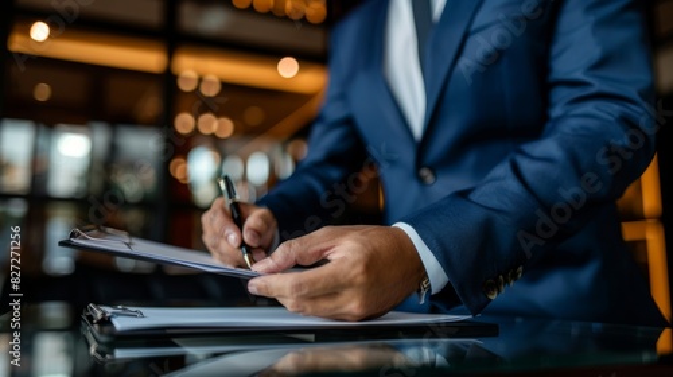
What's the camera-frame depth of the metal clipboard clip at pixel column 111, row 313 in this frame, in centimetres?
The camera is 60.7 centimetres from the metal clipboard clip at pixel column 111, row 313.
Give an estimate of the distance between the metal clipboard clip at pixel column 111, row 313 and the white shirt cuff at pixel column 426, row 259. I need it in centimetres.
Just about 24.4 centimetres.
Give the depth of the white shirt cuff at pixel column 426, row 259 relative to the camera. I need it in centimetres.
The white shirt cuff at pixel column 426, row 259 sits about 65.1 centimetres away.
